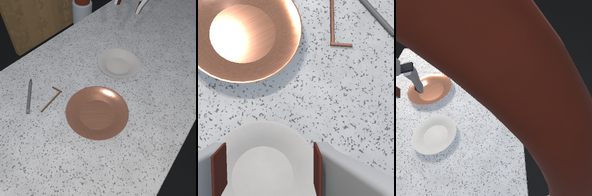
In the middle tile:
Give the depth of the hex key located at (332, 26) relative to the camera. 0.410m
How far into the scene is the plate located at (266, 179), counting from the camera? 0.338m
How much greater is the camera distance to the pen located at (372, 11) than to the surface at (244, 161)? 0.083m
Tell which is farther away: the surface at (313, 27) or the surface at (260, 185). The surface at (313, 27)
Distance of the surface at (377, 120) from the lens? 0.382m
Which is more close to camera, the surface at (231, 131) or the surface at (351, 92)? The surface at (231, 131)
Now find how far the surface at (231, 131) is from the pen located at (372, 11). 0.280m
